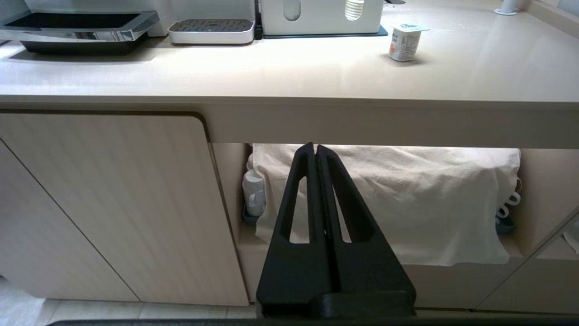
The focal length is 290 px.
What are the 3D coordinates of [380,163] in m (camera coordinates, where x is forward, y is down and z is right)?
(0.823, -0.009, 0.252)

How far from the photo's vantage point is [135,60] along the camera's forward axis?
606 millimetres

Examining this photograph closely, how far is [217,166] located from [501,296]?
104.2 centimetres

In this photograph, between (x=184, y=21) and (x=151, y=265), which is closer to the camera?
(x=184, y=21)

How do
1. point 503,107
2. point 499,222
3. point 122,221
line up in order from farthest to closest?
point 499,222 → point 122,221 → point 503,107

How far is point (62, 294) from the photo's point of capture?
1.110 m

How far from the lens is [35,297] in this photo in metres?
1.155

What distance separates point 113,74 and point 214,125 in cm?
22.4

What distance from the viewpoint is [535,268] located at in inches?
33.64

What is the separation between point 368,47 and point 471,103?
26.2 centimetres

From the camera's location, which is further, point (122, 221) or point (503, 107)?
point (122, 221)

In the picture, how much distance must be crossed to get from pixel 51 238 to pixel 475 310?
1.409m

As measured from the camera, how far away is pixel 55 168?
2.032 feet

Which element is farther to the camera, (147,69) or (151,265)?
(151,265)

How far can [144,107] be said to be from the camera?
1.685 ft

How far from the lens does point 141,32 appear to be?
0.599m

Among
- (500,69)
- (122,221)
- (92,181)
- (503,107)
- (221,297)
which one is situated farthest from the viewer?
(221,297)

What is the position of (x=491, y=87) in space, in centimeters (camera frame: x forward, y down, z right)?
(50.9, -13.7, 35.0)

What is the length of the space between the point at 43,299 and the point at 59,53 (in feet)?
3.431

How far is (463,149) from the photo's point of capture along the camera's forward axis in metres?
0.804

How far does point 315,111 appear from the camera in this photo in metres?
0.505

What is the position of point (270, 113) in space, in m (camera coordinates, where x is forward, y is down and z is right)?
(0.513, -0.092, -0.035)

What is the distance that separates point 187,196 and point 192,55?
30.5 cm
